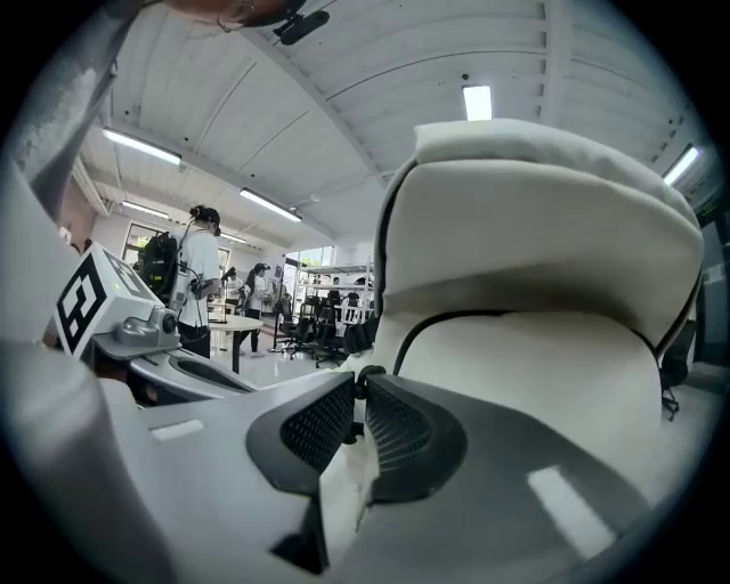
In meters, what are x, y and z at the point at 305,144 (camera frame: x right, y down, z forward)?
(-0.708, -1.753, 1.642)

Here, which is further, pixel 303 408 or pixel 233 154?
pixel 233 154

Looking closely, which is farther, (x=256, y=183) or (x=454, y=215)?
(x=256, y=183)

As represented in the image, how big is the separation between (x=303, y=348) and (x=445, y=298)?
11.301 feet

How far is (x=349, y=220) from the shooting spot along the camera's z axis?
11.536ft

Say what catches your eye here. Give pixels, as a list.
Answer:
- bag (548, 342)

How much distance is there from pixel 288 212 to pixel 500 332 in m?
3.136

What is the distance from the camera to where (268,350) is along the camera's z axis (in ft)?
9.656

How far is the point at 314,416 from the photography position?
0.218ft

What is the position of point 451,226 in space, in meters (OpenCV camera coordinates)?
(0.044, -0.032, 0.079)

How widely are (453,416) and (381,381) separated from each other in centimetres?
4.2

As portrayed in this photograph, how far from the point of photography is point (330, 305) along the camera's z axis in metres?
3.039

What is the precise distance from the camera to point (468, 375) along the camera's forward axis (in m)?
0.084

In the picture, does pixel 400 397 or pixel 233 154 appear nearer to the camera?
pixel 400 397

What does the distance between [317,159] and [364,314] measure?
8.057 ft

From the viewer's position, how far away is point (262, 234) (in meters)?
4.000

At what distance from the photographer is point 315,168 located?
81.16 inches

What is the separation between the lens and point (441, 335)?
0.102m
